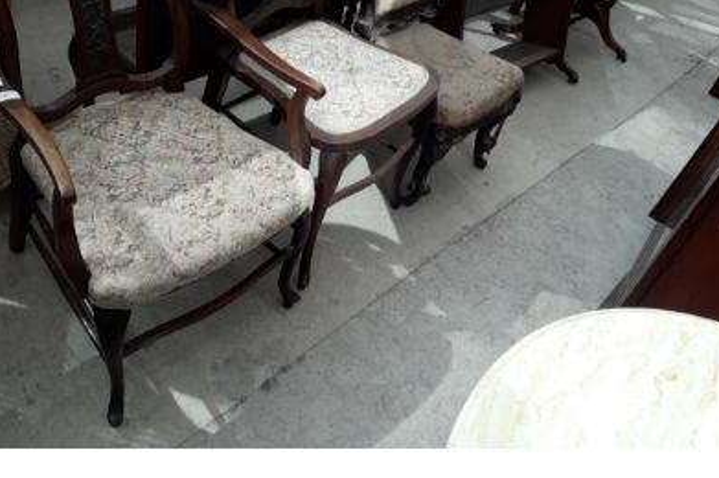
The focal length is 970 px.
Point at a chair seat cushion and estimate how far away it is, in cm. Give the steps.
Location: (166, 193)
Endpoints: (37, 186), (309, 197)
Size in the image = √((309 - 37)² + (197 - 186)²) = 272 px
Actual size ≈ 50.3 cm
Distance = focal length × actual size / size in the image = 970 × 50.3 / 272 = 179.4 cm
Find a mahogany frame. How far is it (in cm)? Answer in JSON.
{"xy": [91, 78], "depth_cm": 188.1}
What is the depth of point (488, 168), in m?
2.698
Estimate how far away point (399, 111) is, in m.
2.080
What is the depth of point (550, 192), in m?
2.661
